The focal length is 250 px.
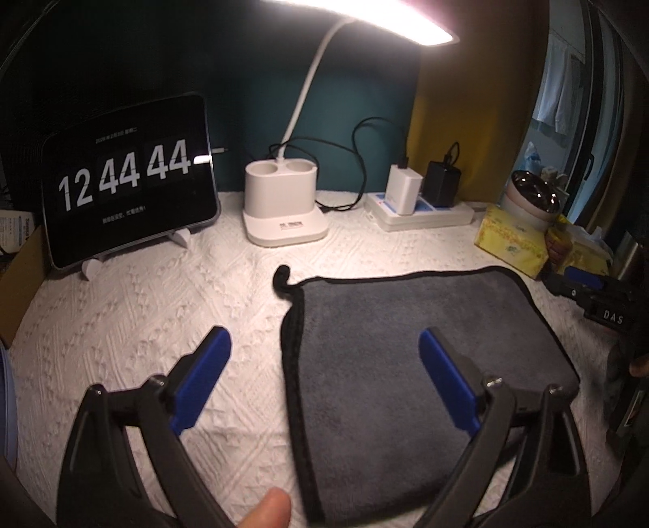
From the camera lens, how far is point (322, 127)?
30.0 centimetres

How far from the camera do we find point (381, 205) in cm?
34.1

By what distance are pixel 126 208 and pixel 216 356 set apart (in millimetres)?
250

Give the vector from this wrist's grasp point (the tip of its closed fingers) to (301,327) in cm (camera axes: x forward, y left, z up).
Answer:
(5.8, 1.6, -1.5)

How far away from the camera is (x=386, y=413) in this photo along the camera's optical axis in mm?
140

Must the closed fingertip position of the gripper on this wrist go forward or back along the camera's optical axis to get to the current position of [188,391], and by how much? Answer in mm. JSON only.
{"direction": "back", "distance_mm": 63}

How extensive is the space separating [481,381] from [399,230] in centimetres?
28.5

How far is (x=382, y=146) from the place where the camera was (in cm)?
33.6

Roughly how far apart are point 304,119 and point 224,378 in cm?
30.4

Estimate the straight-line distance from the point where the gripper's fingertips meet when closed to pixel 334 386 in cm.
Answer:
5.5

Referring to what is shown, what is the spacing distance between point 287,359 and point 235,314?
0.067m

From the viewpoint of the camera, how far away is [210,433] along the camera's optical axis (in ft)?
0.404

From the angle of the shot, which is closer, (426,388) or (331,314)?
(426,388)

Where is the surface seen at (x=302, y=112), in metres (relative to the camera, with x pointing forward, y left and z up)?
(0.279, 0.026, 0.194)

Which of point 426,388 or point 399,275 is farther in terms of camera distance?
point 399,275

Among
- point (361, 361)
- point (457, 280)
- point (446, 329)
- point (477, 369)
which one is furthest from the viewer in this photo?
point (457, 280)

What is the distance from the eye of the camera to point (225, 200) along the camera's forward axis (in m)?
0.341

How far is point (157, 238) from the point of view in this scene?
265 millimetres

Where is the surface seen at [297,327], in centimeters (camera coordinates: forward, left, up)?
(18.8, 1.9, -4.9)

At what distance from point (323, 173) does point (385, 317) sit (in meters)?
0.235

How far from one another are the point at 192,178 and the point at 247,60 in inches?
6.71

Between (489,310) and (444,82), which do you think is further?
(444,82)

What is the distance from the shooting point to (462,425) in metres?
0.062

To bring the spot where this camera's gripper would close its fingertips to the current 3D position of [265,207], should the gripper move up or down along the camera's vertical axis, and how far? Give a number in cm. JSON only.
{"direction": "up", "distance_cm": 10.2}

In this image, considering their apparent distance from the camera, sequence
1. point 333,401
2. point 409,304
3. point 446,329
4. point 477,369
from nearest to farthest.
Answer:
point 477,369, point 333,401, point 446,329, point 409,304

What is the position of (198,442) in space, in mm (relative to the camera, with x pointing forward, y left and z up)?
(116, 81, -117)

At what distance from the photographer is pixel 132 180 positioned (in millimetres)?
219
